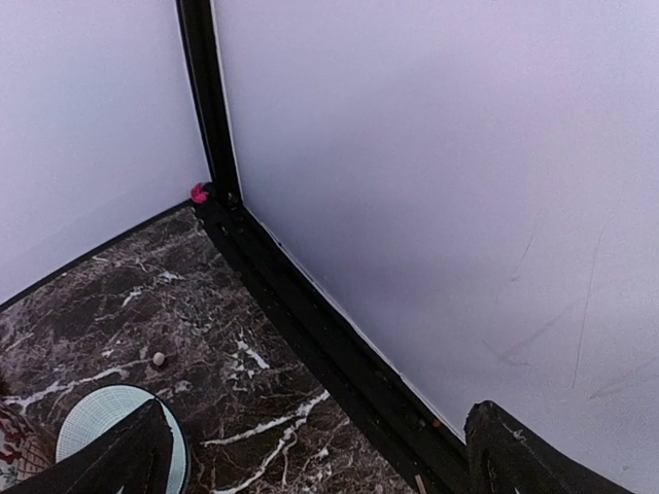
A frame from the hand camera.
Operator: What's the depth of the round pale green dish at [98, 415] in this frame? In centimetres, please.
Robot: 21.6 centimetres
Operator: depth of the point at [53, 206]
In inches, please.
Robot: 13.3 inches
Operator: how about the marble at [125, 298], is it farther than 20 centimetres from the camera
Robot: yes
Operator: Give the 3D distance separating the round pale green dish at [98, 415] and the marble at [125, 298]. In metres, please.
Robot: 0.151 metres
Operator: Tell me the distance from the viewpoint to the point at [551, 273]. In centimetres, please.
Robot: 14.7 centimetres
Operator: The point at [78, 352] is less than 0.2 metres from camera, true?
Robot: no
